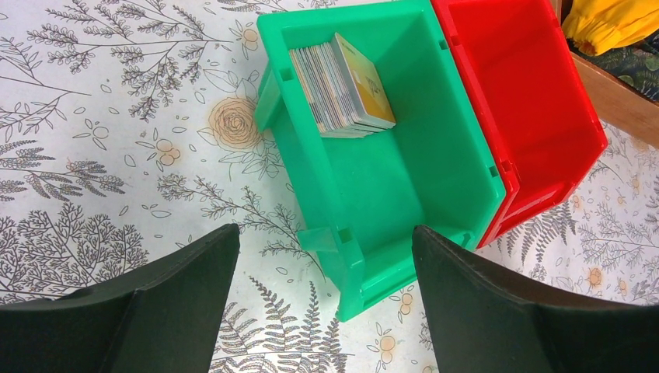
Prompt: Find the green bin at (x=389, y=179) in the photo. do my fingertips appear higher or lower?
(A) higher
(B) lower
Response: (B) lower

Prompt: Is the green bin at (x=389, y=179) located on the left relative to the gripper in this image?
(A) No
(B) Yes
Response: (A) No

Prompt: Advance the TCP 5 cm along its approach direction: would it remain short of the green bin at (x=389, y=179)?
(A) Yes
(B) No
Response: (A) Yes

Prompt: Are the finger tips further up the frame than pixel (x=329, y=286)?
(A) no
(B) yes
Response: (B) yes

